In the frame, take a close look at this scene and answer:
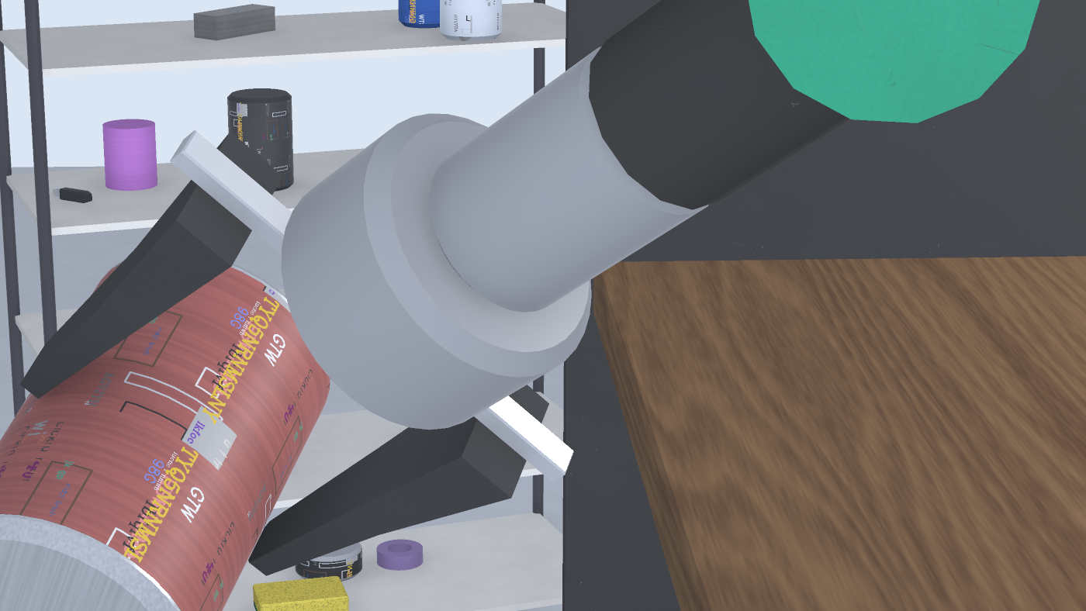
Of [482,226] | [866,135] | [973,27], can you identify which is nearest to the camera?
[973,27]

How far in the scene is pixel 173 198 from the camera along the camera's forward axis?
261.1 centimetres

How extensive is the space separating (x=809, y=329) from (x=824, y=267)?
11.6cm

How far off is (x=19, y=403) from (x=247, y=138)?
18.51 inches

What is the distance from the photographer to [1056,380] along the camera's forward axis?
999mm

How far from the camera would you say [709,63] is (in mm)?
453

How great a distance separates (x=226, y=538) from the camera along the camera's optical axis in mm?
601

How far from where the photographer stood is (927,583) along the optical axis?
77.8cm

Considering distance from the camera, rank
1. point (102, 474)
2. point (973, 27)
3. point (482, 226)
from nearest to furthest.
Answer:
point (973, 27) → point (482, 226) → point (102, 474)

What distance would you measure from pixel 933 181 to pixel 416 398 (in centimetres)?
77.5

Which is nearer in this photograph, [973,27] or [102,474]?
[973,27]

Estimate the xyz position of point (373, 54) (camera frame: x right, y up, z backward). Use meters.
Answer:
(-0.190, 0.281, -2.556)

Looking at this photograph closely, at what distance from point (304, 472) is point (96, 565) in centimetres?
218.9

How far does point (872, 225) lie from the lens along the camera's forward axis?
1261 mm

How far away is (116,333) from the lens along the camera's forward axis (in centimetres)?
57.3

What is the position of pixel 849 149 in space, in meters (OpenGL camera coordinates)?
(0.167, 0.085, -1.248)

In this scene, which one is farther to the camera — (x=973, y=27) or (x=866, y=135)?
(x=866, y=135)

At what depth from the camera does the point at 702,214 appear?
1253 mm

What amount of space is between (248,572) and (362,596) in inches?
6.64

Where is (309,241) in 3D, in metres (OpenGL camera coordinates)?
(-0.054, 0.015, -0.525)

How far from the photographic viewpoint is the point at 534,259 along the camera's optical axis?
50.0 cm
